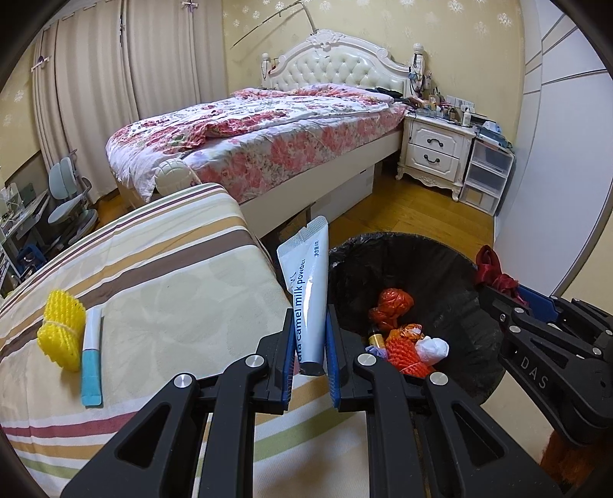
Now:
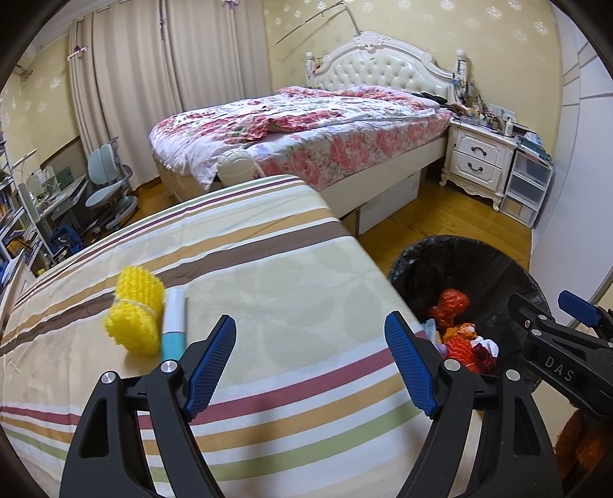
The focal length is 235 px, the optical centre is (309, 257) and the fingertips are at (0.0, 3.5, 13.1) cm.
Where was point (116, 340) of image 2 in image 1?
[50, 358]
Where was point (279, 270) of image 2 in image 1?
[177, 286]
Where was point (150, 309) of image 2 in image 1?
[70, 329]
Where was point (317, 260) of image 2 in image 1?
[213, 273]
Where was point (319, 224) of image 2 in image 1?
[223, 234]
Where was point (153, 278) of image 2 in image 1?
[73, 300]
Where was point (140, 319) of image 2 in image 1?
[60, 338]
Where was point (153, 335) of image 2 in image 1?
[73, 352]
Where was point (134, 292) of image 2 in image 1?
[56, 313]
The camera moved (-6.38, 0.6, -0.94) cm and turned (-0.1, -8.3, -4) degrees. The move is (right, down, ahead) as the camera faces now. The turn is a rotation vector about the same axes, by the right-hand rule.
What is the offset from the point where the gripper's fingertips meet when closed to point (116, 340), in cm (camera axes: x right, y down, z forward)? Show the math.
Same point in image 1: (50, 358)
Lens distortion: too large to triangulate
Estimated depth ≈ 12.9 cm
Right of the camera ≈ -15.2 cm
Down from the camera ≈ 6.5 cm
Offset = (right, down, depth) - fingertips = (-15.2, 6.5, 12.9) - (0.0, 3.5, 13.1) = (-15.2, 3.0, -0.2) cm
If I closed now, would that point be between the fingertips? no
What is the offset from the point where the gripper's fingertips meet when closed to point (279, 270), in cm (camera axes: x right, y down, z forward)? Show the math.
Same point in image 1: (177, 286)
Lens distortion: too large to triangulate
Estimated depth ≈ 20.9 cm
Right of the camera = (x - centre x) × depth / focal length = (279 - 309) × 20.9 / 235 = -2.7 cm
Down from the camera = (y - centre y) × depth / focal length = (270 - 257) × 20.9 / 235 = 1.2 cm
Offset = (right, down, depth) - fingertips = (-2.7, 1.2, 20.9) - (0.0, 3.5, 13.1) = (-2.7, -2.3, 7.8) cm
If I closed now, would that point be between the fingertips? no
